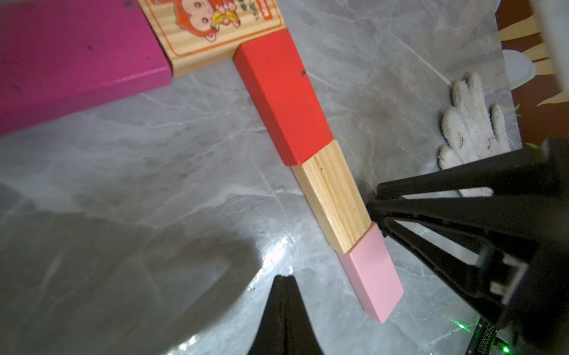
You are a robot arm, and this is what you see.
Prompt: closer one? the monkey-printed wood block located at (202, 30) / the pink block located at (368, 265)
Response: monkey-printed wood block

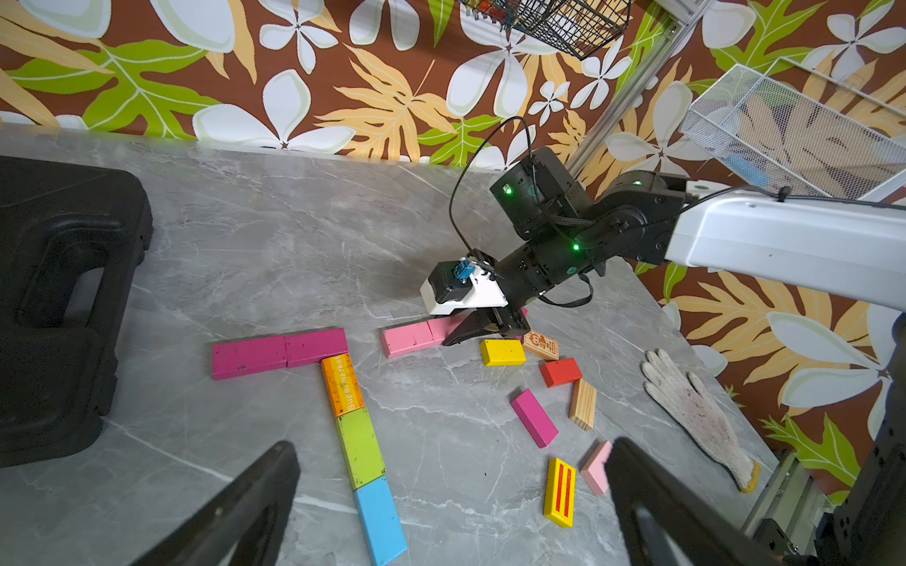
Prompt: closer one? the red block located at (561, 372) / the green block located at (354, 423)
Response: green block

